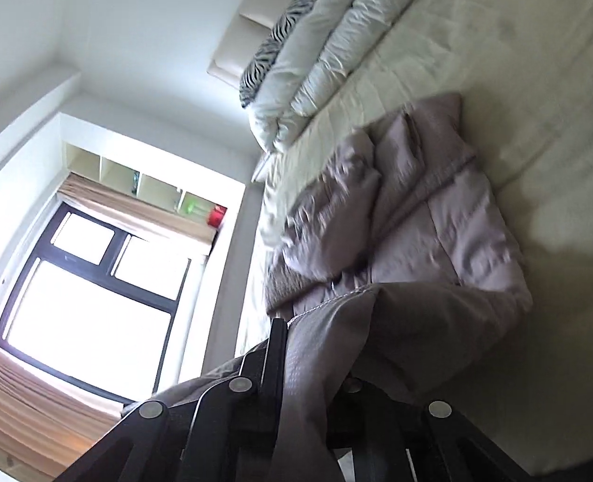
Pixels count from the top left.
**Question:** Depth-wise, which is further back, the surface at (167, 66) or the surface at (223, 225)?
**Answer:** surface at (223, 225)

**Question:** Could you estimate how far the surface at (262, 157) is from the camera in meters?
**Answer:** 2.17

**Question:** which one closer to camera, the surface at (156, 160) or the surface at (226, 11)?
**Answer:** surface at (226, 11)

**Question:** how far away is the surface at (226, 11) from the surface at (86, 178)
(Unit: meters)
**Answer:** 1.98

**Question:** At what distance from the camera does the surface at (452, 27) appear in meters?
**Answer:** 0.41

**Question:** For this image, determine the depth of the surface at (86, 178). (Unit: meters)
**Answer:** 2.23

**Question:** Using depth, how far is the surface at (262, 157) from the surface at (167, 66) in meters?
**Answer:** 1.09

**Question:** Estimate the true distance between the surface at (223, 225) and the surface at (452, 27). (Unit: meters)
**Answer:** 2.27

